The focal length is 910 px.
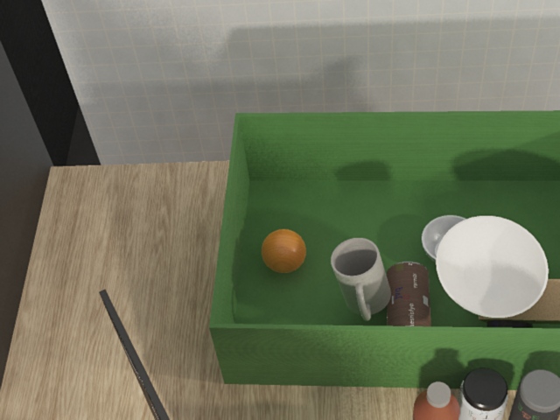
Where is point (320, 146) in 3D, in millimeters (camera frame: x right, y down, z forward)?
(68, -106, 1519)

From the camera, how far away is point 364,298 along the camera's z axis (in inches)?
52.46

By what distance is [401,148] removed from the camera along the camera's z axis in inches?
59.46

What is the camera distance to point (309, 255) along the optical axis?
1.498 metres

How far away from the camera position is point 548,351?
123.0 cm

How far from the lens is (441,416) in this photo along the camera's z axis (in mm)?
1173

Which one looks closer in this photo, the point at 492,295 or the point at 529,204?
the point at 492,295

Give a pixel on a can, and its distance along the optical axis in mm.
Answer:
(409, 295), 1360 mm

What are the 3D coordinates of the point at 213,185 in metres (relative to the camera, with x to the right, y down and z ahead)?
(-0.117, -0.044, 1.608)

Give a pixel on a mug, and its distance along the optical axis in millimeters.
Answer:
(366, 285), 1309 millimeters

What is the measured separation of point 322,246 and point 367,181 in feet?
0.517

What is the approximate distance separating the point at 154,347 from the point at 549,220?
0.678 metres

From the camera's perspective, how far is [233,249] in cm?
141.1

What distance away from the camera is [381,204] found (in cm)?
155.0

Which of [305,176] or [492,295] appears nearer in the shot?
[492,295]

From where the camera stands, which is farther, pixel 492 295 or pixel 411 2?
pixel 411 2

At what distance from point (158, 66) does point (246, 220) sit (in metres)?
0.456

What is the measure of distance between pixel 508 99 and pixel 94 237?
0.904m

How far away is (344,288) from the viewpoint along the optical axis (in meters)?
1.329
